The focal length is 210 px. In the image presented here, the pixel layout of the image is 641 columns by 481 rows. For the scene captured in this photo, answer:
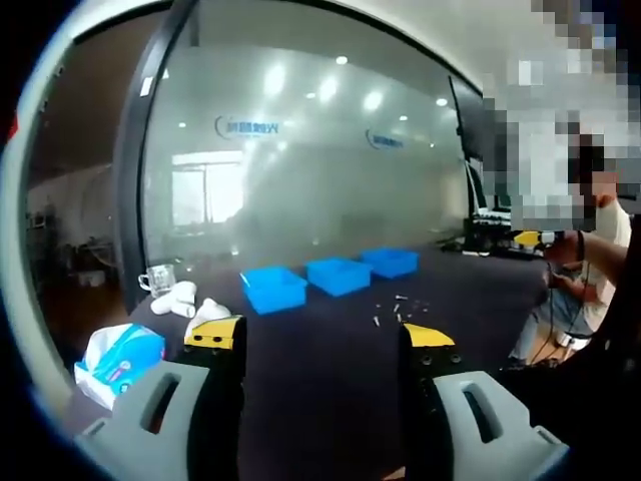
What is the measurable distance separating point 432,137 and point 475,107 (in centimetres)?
37.9

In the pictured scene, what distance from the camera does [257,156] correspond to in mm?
694

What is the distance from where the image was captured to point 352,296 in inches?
18.24

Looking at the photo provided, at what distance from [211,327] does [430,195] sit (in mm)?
1233

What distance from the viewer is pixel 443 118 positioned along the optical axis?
116.1 centimetres

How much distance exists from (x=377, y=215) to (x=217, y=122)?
30.14 inches

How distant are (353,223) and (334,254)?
0.149 metres

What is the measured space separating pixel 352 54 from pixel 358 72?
0.132 metres

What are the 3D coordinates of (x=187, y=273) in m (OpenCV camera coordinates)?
(-0.481, 0.139, 0.615)

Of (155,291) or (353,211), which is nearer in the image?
(155,291)

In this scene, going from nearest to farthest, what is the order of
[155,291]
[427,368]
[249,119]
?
1. [427,368]
2. [155,291]
3. [249,119]

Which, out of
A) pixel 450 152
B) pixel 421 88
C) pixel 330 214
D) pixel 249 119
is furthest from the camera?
pixel 450 152

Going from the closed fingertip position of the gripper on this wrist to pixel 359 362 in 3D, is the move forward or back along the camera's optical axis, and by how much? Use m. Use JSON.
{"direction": "forward", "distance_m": 0.110}

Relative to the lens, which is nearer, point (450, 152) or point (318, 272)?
point (318, 272)

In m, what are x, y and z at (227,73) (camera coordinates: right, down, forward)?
(-0.390, -0.630, 0.597)

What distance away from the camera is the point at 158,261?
22.17 inches

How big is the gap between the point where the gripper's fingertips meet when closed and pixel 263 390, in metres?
0.156

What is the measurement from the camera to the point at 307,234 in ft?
2.628

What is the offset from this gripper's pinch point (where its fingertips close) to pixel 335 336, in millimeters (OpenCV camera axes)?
(16, 110, 180)

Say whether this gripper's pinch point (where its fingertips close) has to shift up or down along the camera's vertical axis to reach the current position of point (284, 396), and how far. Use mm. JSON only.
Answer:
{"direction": "down", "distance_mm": 127}

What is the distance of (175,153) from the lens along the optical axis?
563 mm

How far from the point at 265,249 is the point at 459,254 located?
75.4 cm

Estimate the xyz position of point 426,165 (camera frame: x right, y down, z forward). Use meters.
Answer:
(0.570, -0.383, 1.079)

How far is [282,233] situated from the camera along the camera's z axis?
759mm

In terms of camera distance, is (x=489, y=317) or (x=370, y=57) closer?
(x=489, y=317)

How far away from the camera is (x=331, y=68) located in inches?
30.77

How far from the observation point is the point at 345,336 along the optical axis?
302mm
